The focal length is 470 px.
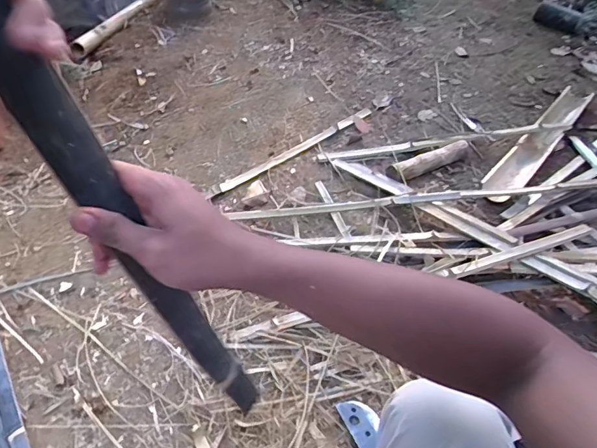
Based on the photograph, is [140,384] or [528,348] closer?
[528,348]

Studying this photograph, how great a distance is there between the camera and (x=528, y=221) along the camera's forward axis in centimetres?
125.1

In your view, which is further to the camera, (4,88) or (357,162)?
(357,162)

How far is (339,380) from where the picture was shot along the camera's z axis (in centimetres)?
95.1

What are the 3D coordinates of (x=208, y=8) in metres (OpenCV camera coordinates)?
(-0.449, -1.064, 2.284)

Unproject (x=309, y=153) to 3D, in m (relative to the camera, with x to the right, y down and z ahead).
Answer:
(0.035, -0.233, 1.539)

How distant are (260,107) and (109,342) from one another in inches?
40.70

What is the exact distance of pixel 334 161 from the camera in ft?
4.957

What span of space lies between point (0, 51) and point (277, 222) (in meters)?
1.056

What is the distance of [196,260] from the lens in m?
0.314

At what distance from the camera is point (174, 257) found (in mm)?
307

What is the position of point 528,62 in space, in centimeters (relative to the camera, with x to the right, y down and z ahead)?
(98.8, -69.5, 207.0)

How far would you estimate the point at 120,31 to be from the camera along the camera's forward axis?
2140 mm

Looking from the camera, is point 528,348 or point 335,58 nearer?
point 528,348

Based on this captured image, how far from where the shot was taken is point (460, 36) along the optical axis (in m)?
2.307

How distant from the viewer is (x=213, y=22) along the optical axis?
226.7cm

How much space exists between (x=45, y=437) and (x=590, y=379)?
901 millimetres

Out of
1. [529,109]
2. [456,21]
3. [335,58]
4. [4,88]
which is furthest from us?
[456,21]

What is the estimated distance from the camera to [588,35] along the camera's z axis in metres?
2.268

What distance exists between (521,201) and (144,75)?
1494mm

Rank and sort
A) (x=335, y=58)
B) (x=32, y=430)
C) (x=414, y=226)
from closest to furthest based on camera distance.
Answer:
(x=32, y=430), (x=414, y=226), (x=335, y=58)

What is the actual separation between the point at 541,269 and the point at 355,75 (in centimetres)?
121.2

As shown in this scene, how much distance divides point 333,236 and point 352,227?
0.058 m
